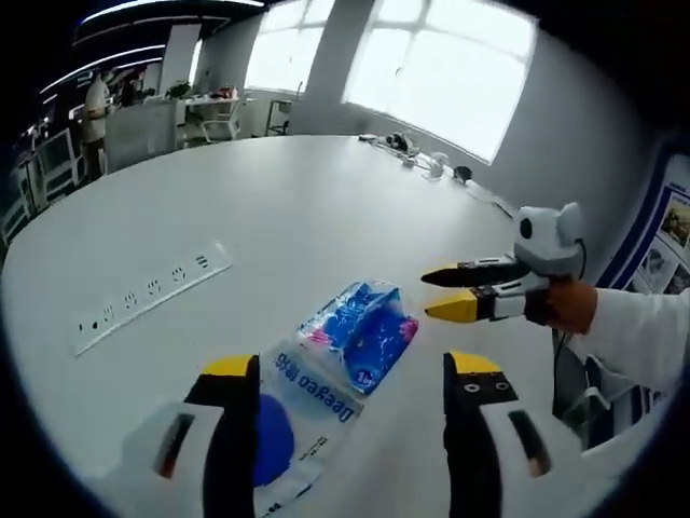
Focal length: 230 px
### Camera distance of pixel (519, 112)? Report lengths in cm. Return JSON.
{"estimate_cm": 122.4}

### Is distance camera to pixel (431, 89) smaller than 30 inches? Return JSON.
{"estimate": false}

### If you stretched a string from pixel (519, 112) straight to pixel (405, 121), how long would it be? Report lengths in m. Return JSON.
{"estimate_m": 1.125}

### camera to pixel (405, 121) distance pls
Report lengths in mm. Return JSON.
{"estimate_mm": 1927}

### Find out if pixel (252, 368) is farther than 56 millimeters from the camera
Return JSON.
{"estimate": true}

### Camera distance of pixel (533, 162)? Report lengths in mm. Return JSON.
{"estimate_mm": 1342}

